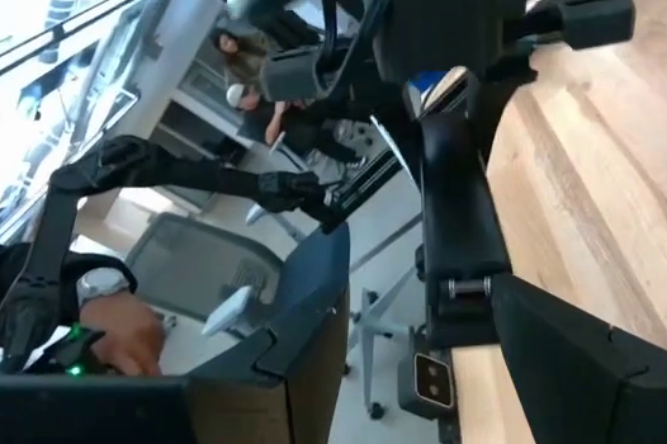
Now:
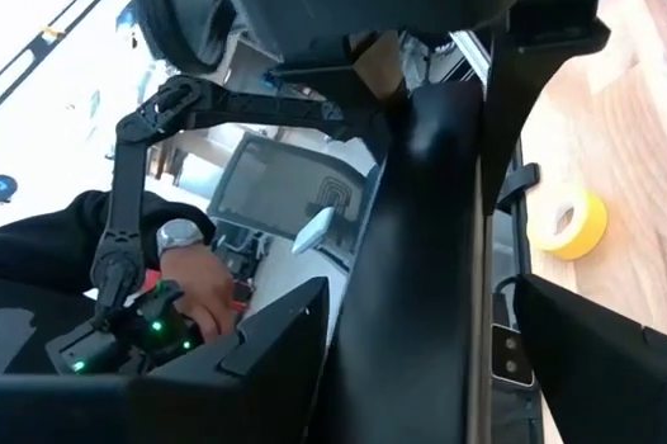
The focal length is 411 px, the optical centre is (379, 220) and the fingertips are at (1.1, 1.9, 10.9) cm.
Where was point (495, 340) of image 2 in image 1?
[419, 368]
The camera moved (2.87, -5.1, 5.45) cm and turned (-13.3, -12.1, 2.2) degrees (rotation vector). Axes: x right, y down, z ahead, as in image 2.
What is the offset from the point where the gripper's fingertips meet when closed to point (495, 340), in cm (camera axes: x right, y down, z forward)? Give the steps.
Match in image 1: (419, 368)
Lens distortion: small
With the camera's turn undone = (419, 368) rotated by (13.3, 12.1, -2.2) degrees = (509, 267)
Shift in y = 267 − 340 = -73 px
Pixels from centre = 267 − 220 = 47 px
Depth = (focal length × move down − pixels from centre × move ahead) / shift = (411 × (-5.1) − 47 × 5.45) / (-73) = (-2096.1 − 256.15) / (-73) = -2352.25 / (-73) = 32.2 cm
Right of the camera = (x − centre x) × depth / focal length = (495 − 379) × 32.2 / 411 = 9.1 cm
Down from the camera = (y − centre y) × depth / focal length = (340 − 220) × 32.2 / 411 = 9.4 cm
From the fingertips = (right, down, depth) − fingertips = (9.1, 9.4, 32.2) − (1.1, 1.9, 10.9) = (8.0, 7.5, 21.3) cm
Between the fingers? no
